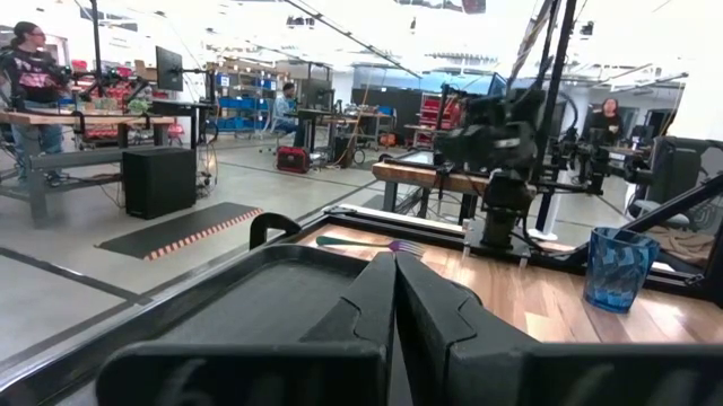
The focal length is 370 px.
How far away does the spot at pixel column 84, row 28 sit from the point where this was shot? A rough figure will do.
Maybe 4.19 meters.
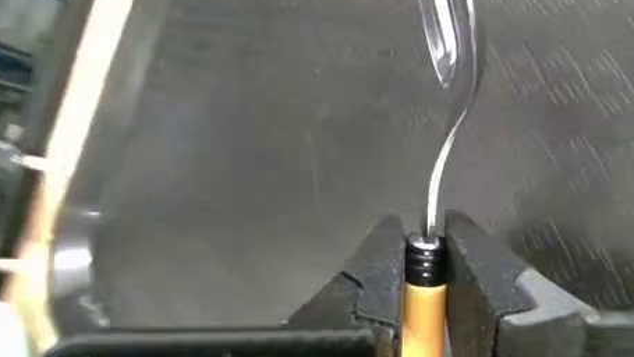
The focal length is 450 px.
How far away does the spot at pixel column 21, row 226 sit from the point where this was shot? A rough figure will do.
Maybe 0.51 meters.
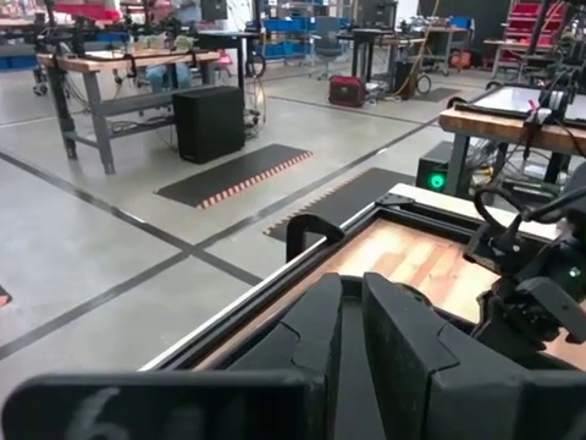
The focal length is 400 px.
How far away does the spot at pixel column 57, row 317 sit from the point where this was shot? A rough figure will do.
Maybe 1.76 meters.
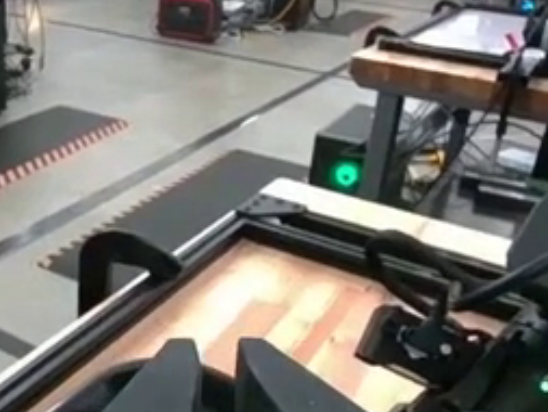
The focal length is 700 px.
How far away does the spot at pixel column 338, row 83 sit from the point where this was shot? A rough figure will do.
Maybe 4.65 meters.
